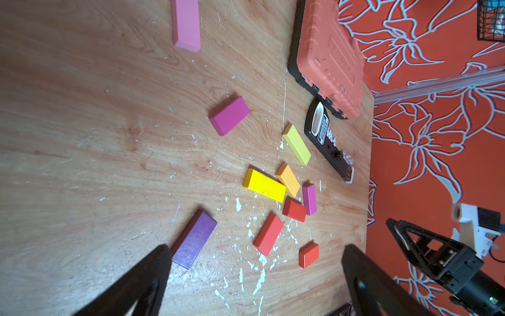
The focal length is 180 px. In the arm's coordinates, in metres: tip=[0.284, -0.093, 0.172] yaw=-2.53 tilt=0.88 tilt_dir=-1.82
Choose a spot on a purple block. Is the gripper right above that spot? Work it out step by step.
Purple block: at (194, 239)
Where the gripper would land: (166, 205)
Offset right in the image ≈ 0.029 m
Offset up in the image ≈ -0.041 m
Image right, in the arm's axes = (cos(yaw), sin(yaw)) = (cos(-2.53), sin(-2.53)) = (-0.819, -0.574)
Image up, in the arm's axes = (-sin(yaw), cos(yaw)) = (0.574, -0.819)
Move = offset right · image right + offset up · image up = 0.029 · (-0.819, -0.574) + (-0.041) · (0.574, -0.819) = (-0.047, 0.017) m
Target = tip + move = (0.284, -0.093) + (-0.047, 0.017) = (0.237, -0.076) m
Distance to move = √((-0.047)² + 0.017²) = 0.050 m
Lined up (within 0.02 m)? 0.050 ≥ 0.02, so no
